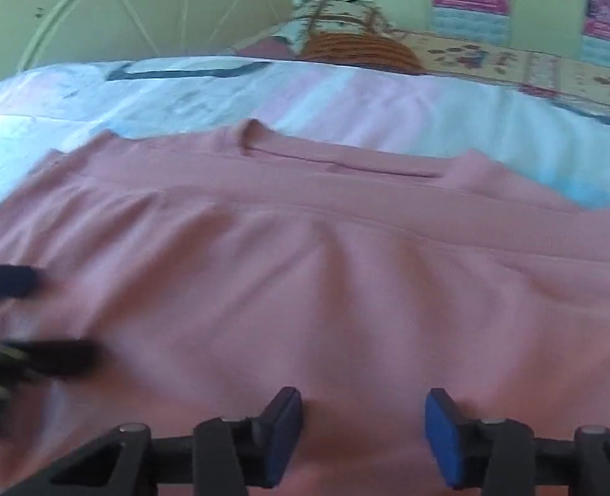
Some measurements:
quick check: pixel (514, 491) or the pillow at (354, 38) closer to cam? pixel (514, 491)
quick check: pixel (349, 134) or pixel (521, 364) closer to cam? pixel (521, 364)
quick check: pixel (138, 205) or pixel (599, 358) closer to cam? pixel (599, 358)
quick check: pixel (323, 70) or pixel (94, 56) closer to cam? pixel (323, 70)
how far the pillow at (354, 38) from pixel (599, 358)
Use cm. 132.6 cm
